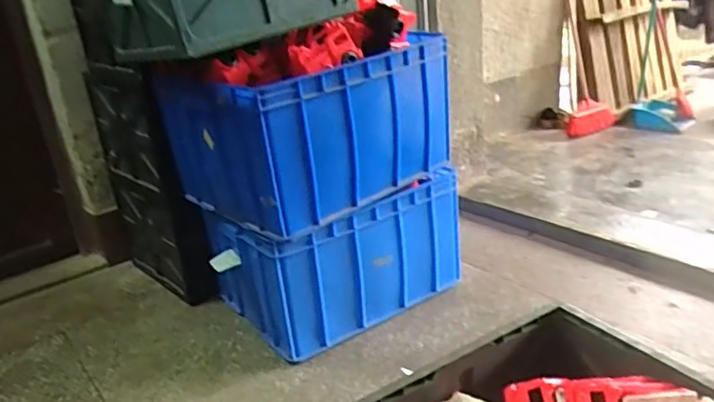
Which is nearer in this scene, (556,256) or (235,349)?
(235,349)

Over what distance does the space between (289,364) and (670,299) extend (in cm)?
104.0

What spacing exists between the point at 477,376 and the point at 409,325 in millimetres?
682

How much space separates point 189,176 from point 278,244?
15.34 inches

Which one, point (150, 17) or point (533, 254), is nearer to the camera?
point (150, 17)

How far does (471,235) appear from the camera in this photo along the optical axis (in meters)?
2.149

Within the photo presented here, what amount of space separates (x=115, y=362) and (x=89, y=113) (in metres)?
0.825

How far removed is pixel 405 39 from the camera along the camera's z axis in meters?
1.403

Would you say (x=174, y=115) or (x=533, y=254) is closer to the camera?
(x=174, y=115)

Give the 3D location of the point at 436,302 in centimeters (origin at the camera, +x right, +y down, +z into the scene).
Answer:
(23.3, 29.8, 178.2)

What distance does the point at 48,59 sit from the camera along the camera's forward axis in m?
1.806

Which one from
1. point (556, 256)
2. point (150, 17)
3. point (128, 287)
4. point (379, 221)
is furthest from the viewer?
point (128, 287)

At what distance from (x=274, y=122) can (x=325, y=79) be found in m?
0.152

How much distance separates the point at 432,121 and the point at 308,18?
44.7cm

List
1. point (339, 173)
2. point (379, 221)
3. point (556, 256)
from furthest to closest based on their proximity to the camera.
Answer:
1. point (556, 256)
2. point (379, 221)
3. point (339, 173)

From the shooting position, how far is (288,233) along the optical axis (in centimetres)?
137.6

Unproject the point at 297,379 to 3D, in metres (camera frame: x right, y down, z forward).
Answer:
(-0.151, 0.452, 1.534)

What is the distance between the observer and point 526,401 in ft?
3.048

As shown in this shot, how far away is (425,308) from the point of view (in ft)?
5.739

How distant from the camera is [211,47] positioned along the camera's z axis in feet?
3.838

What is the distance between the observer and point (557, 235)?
2.090 meters

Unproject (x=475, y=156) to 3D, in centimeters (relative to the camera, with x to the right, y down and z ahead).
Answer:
(49.5, -18.7, 253.1)

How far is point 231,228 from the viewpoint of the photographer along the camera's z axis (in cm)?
155.5
